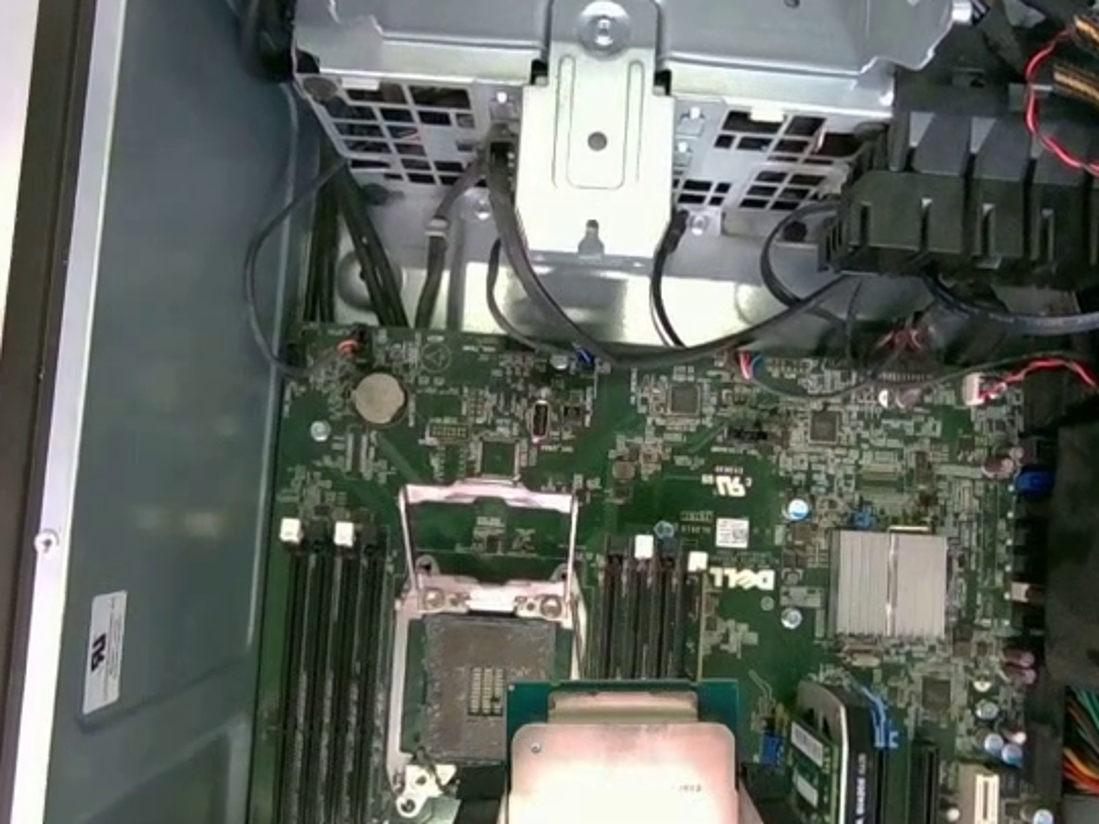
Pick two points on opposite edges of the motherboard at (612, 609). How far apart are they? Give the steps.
Physical size ≈ 30.1 cm
Opposite edges: (265, 598), (1009, 622)
Size in the image = sqrt((1009 - 265)^2 + (622 - 598)^2) = 744 px
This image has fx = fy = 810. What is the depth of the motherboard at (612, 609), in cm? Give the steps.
Distance = focal length * physical size / size in the image = 810 * 30.1 / 744 = 32.8 cm
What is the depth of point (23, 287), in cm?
17.4
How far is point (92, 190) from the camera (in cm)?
17.7
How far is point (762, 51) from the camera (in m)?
0.255
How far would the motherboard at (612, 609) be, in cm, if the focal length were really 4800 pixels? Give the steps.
Distance = focal length * physical size / size in the image = 4800 * 30.1 / 744 = 194.2 cm
